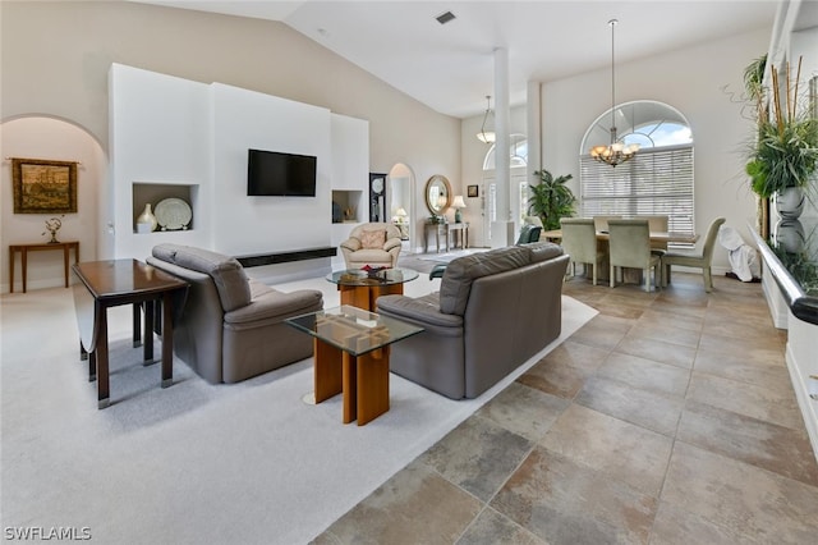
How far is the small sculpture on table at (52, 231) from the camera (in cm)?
567.6
